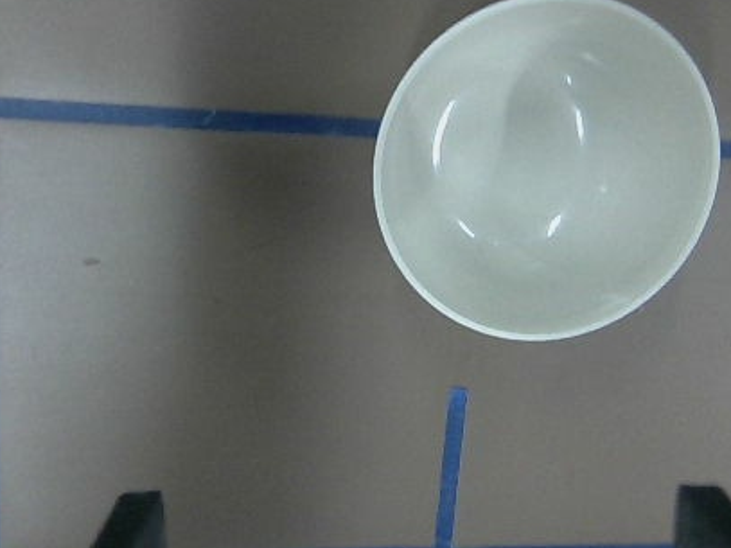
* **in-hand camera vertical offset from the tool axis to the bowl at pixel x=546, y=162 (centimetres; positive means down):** -5.0
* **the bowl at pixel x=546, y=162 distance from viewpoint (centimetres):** 44.8
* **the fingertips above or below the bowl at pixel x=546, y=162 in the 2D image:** below
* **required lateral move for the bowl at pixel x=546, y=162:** right
